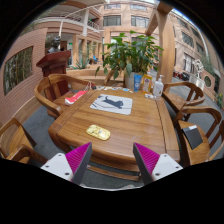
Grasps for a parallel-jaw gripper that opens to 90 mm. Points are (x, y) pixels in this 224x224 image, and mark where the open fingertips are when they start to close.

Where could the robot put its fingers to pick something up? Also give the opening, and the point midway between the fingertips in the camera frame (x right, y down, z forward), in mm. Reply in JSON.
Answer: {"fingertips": [[93, 138], [102, 127]], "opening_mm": 77, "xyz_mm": [-62, 95, 386]}

